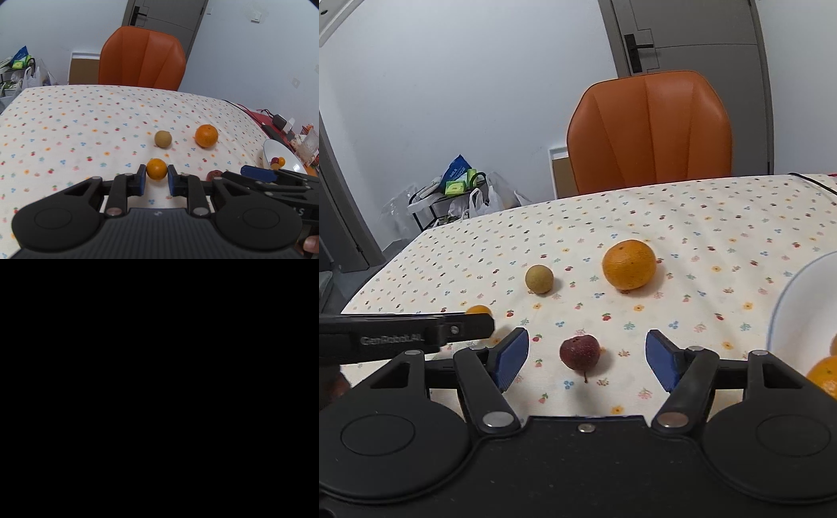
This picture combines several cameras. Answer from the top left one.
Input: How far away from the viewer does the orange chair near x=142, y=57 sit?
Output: About 79.9 cm from the camera.
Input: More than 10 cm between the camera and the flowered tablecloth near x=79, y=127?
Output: yes
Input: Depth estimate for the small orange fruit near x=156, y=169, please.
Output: It's roughly 15.0 cm from the lens.
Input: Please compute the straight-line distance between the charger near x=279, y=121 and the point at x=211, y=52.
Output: I get 114.8 cm.
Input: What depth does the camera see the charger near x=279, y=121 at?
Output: It's roughly 49.4 cm from the lens.
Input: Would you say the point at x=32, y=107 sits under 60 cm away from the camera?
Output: yes
